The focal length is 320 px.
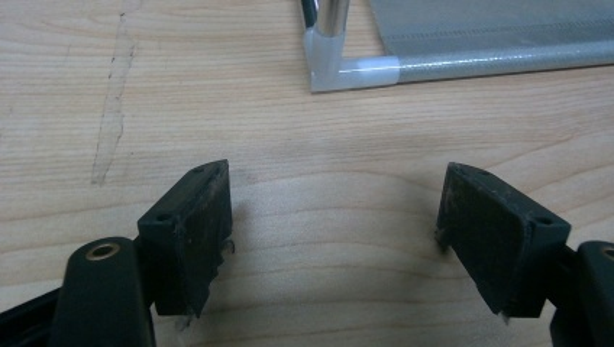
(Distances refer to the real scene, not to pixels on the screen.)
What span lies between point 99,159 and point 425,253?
0.391 feet

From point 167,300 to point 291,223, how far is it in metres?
0.05

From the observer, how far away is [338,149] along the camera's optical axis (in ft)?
0.39

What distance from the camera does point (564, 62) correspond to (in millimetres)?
135

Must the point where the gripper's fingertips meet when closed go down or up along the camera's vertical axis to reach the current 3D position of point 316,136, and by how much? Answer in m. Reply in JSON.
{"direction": "up", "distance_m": 0.022}

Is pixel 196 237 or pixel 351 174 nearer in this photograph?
pixel 196 237

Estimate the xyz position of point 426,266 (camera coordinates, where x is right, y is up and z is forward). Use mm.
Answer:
(37, -29, 98)

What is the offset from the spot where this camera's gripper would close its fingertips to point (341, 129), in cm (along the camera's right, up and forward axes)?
(0.4, 2.5, 0.8)

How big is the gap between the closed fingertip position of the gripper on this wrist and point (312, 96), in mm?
43

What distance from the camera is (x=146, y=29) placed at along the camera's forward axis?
14.8cm

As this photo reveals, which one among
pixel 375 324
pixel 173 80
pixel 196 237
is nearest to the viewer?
pixel 196 237

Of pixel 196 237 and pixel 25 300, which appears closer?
pixel 196 237

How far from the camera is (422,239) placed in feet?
0.34

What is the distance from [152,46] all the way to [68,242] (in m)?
0.09

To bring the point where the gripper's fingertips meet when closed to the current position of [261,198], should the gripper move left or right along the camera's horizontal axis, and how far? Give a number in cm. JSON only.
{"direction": "left", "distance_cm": 2.5}

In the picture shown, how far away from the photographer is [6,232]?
0.10m

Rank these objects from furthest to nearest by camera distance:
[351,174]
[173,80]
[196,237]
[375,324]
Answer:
[173,80] > [351,174] > [375,324] > [196,237]

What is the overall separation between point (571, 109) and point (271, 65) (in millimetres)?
125

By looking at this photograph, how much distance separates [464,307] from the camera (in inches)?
3.65

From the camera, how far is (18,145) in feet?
0.39

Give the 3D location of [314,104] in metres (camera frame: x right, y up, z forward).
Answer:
(0.003, 0.028, 0.127)

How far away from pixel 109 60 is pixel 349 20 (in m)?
0.11

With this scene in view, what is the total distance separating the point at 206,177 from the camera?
0.260 ft

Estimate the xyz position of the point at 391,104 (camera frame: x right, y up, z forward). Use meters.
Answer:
(0.034, 0.028, 0.127)

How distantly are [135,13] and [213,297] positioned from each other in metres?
0.14

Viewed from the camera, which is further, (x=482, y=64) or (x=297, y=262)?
(x=482, y=64)

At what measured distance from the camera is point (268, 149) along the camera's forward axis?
0.385 ft
